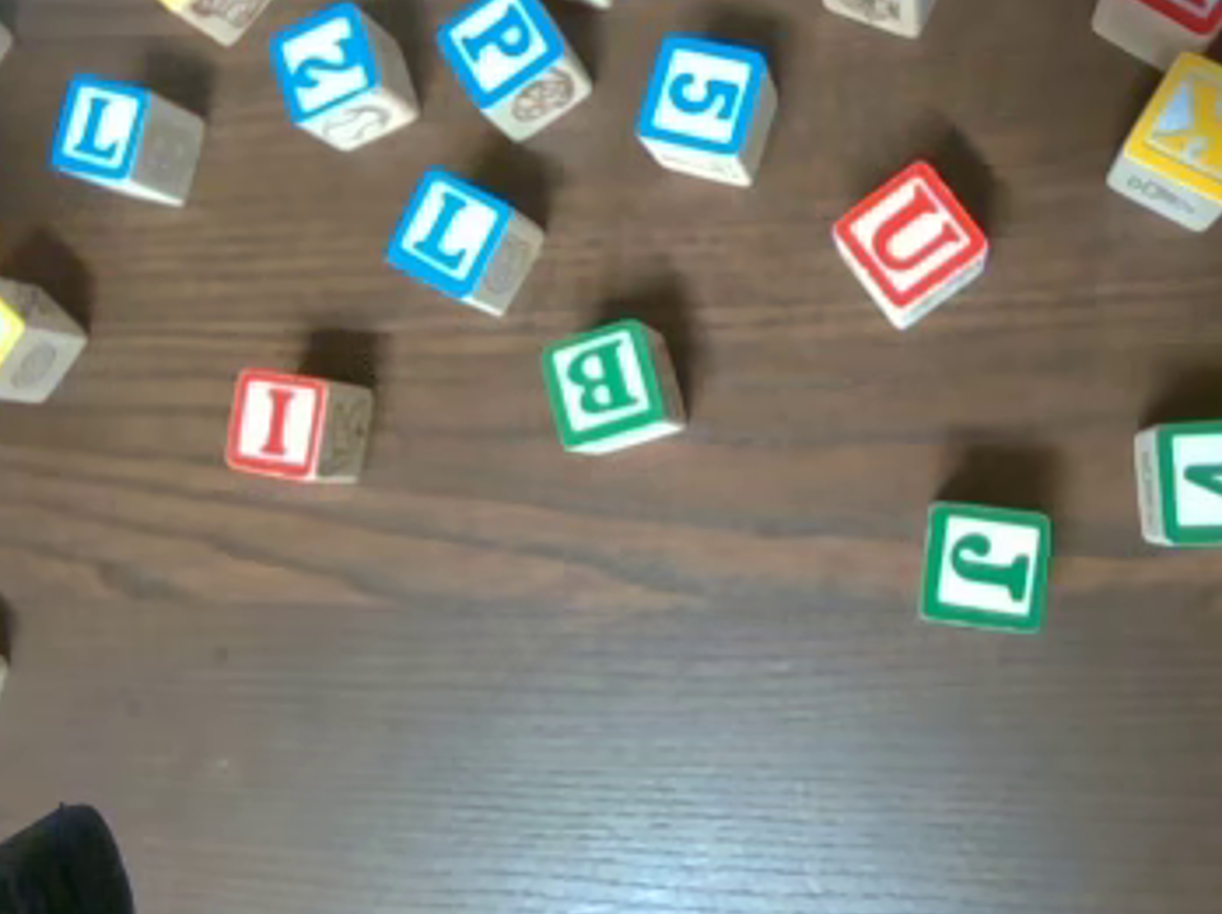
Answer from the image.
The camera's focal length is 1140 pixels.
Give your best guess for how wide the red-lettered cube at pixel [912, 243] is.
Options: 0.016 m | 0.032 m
0.032 m
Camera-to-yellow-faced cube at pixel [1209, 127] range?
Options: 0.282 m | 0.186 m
0.282 m
